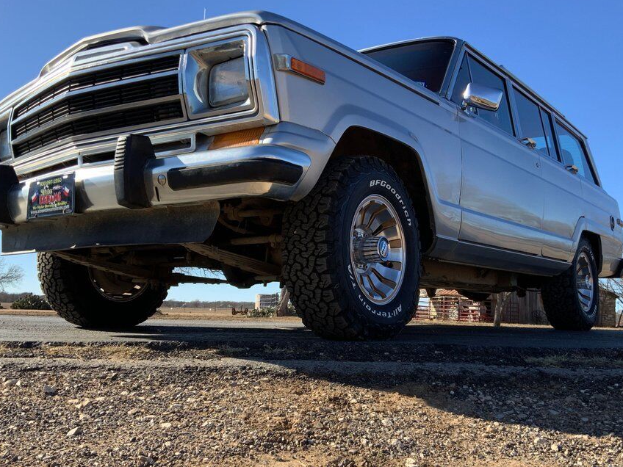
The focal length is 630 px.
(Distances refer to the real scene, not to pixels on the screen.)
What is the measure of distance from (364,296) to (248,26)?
1.55m

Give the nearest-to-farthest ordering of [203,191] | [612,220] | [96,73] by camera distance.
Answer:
[203,191] → [96,73] → [612,220]

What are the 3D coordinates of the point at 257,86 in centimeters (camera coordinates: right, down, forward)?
(-26, -72, 312)

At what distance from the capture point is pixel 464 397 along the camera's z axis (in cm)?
269

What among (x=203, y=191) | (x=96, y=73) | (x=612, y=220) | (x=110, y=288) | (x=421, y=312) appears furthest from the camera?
(x=421, y=312)

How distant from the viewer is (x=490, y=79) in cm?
541

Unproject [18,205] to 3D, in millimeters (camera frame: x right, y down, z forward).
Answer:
(-1731, -168, 3789)

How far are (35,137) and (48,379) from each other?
6.64 ft

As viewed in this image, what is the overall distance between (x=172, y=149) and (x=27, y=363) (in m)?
1.25

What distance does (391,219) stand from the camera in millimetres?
3821

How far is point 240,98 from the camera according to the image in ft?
10.6

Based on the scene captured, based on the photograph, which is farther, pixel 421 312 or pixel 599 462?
pixel 421 312

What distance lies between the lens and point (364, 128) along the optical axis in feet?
12.4

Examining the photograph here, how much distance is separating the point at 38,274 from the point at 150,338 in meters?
1.50

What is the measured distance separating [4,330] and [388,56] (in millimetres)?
3697

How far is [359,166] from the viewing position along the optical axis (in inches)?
140

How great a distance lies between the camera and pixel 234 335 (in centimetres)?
421

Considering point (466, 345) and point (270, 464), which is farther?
point (466, 345)

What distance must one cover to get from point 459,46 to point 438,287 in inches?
82.5

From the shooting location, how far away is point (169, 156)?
3.25 m

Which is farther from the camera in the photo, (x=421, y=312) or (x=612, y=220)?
(x=421, y=312)

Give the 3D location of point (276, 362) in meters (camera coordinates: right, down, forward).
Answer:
(-0.16, 0.60, 2.95)

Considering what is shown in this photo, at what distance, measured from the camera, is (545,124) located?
6.56 metres
